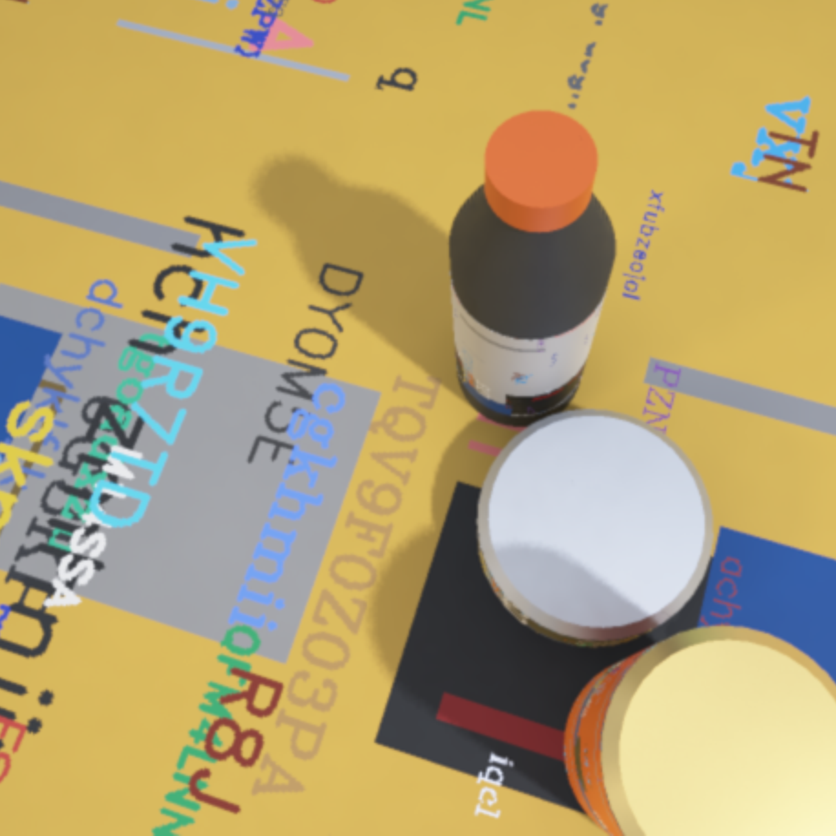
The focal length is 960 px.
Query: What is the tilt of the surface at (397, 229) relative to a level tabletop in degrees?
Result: 0
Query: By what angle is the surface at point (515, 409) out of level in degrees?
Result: 90
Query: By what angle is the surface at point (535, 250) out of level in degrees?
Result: 67
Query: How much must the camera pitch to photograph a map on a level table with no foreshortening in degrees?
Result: 18
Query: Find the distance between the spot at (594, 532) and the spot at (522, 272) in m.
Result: 0.111
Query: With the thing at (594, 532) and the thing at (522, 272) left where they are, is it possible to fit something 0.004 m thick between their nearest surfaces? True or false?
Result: True.
